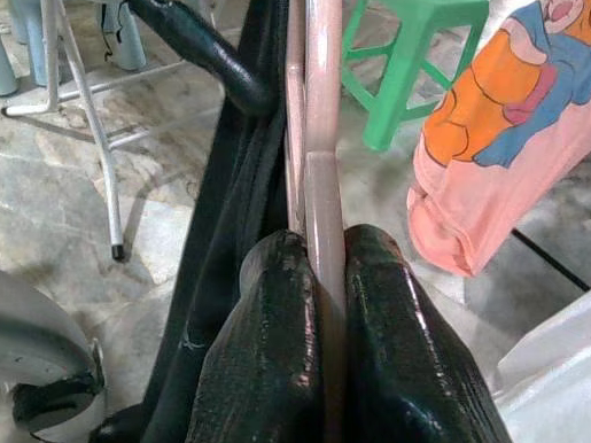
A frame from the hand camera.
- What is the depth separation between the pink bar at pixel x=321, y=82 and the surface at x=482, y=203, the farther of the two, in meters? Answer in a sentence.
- The offset in depth of the surface at x=482, y=203 relative to the pink bar at pixel x=321, y=82 is 0.669m.
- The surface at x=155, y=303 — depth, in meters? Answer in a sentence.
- The camera sees the surface at x=155, y=303 at a depth of 0.957m.
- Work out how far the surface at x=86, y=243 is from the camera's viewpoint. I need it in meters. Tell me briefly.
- The camera is separated from the surface at x=86, y=243 by 1.027m.
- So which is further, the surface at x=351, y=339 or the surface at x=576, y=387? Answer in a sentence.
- Of the surface at x=351, y=339 and the surface at x=576, y=387, the more distant from the viewpoint is the surface at x=576, y=387.
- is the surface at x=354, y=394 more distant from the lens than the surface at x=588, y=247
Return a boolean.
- false
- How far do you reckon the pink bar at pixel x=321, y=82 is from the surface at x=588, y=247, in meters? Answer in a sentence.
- The real-world distance between the pink bar at pixel x=321, y=82 and the surface at x=588, y=247 is approximately 1.429m.
